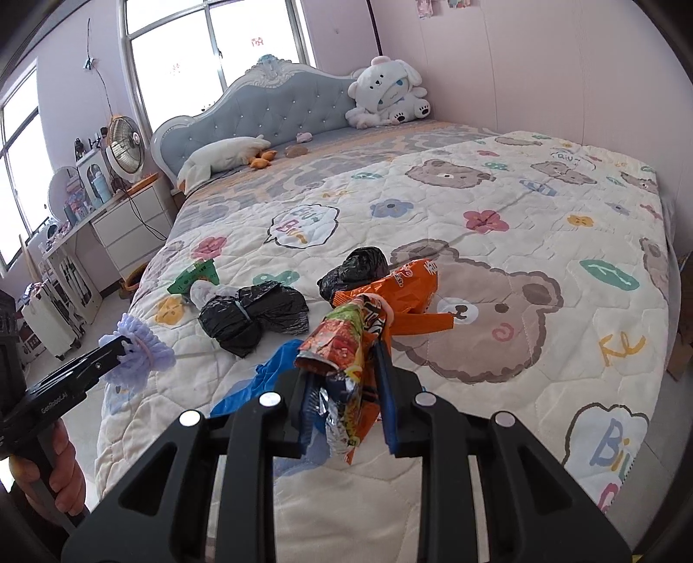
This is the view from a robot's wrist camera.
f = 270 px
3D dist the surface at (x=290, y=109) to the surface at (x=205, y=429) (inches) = 84
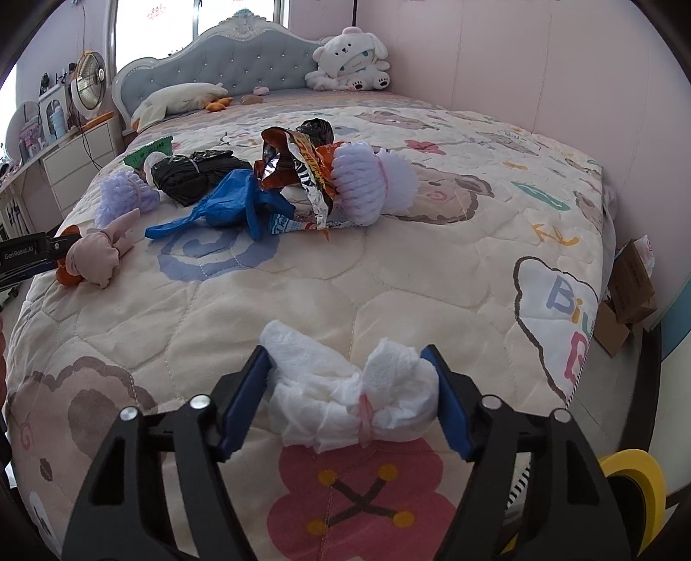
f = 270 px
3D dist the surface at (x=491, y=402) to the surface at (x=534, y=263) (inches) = 7
